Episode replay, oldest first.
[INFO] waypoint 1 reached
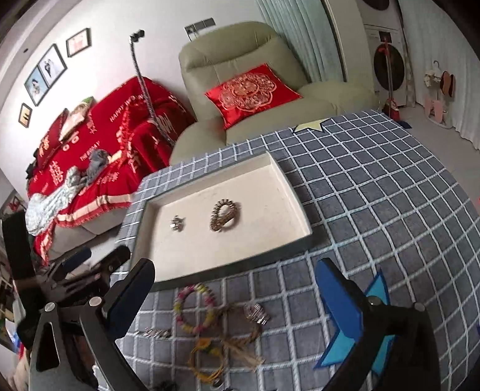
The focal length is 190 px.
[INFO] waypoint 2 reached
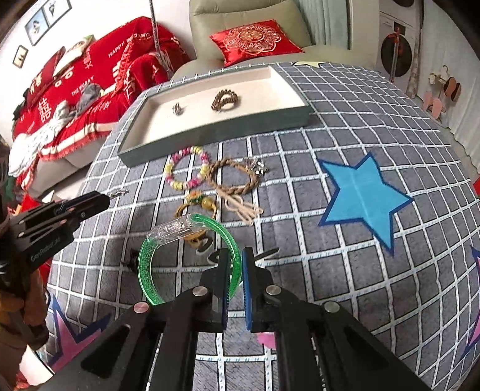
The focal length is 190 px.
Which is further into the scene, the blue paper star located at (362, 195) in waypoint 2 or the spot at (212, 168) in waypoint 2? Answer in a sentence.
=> When the blue paper star located at (362, 195) in waypoint 2 and the spot at (212, 168) in waypoint 2 are compared by camera distance, the farther is the spot at (212, 168) in waypoint 2.
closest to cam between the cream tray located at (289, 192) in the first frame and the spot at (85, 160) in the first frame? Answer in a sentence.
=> Depth-wise, of the cream tray located at (289, 192) in the first frame and the spot at (85, 160) in the first frame, the nearer is the cream tray located at (289, 192) in the first frame.
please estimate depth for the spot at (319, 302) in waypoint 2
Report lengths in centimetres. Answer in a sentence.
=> The estimated depth of the spot at (319, 302) in waypoint 2 from the camera is 13.1 cm.
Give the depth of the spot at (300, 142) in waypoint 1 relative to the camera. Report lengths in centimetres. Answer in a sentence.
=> The spot at (300, 142) in waypoint 1 lies at roughly 41.5 cm from the camera.
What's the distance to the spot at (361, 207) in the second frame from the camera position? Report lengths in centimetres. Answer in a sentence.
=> The image puts the spot at (361, 207) in the second frame at a depth of 17.3 cm.
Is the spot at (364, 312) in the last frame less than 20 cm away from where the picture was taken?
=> yes
